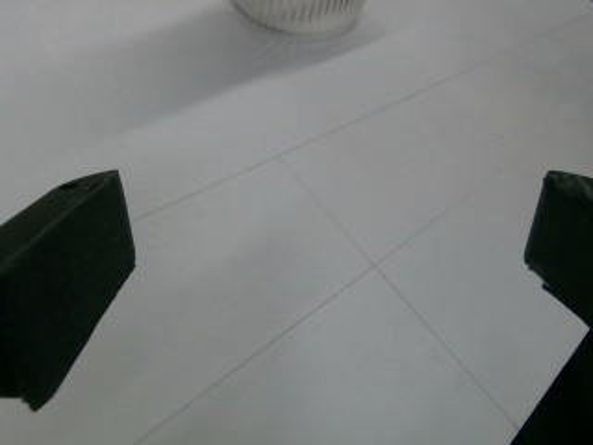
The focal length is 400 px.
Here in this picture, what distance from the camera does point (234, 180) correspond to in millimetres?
242

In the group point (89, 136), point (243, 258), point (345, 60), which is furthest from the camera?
point (345, 60)

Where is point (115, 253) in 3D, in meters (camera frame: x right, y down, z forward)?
(-0.037, 0.006, 0.082)

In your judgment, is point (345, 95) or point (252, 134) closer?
point (252, 134)

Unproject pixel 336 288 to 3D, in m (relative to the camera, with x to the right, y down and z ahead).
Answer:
(0.022, 0.036, 0.218)

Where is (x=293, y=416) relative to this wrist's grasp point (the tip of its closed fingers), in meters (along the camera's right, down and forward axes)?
(-0.008, 0.091, 0.071)

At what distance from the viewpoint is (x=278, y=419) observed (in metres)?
0.176

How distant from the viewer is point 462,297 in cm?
23.2

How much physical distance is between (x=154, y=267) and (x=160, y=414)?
68mm

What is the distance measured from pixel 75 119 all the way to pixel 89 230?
200 millimetres

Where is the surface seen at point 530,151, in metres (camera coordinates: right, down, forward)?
(0.192, -0.058, 0.324)

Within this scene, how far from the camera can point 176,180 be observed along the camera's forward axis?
23.3cm

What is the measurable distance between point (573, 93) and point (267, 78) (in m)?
0.309

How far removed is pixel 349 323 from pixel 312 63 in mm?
211

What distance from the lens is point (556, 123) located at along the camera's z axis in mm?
355

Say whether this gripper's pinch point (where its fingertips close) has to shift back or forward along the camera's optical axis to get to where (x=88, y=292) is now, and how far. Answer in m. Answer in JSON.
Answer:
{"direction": "back", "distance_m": 0.034}

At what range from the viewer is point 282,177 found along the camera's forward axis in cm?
25.2

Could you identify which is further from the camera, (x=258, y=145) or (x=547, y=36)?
(x=547, y=36)

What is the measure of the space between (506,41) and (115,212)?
1.512 ft

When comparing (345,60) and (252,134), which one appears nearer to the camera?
(252,134)

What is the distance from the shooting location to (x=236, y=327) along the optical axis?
0.637 ft

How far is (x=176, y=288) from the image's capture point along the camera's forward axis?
0.651 ft

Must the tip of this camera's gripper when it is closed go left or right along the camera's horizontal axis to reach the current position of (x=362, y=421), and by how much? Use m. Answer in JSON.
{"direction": "right", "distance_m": 0.023}

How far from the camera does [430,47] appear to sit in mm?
375

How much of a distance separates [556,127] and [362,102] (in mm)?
186

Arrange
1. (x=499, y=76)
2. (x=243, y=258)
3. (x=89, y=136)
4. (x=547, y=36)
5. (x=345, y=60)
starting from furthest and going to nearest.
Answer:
(x=547, y=36) → (x=499, y=76) → (x=345, y=60) → (x=89, y=136) → (x=243, y=258)

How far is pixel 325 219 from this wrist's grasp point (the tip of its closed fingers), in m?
0.134
